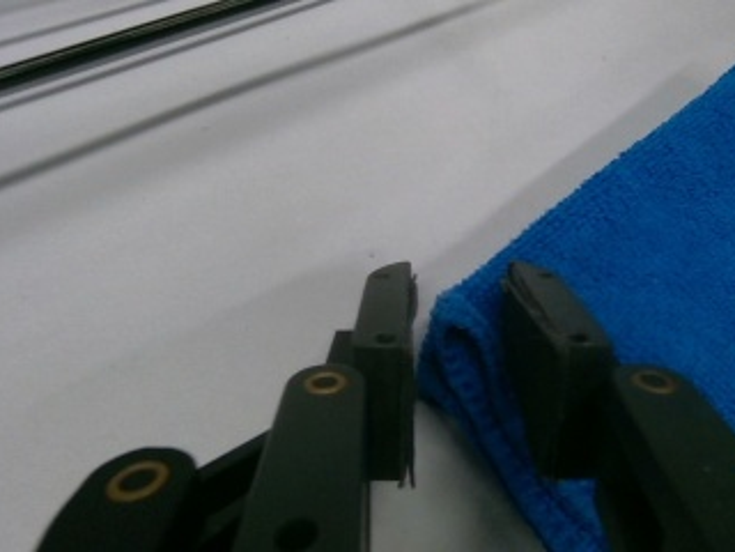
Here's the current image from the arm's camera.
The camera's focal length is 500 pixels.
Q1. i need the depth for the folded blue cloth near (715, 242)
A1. Close to 10.4 cm.

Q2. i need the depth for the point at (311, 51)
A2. Close to 14.4 cm.

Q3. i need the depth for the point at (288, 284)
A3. Close to 11.6 cm.

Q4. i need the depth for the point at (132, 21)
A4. Close to 14.0 cm.

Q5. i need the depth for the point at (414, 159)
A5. Close to 13.4 cm.

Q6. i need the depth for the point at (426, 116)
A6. Close to 14.0 cm.

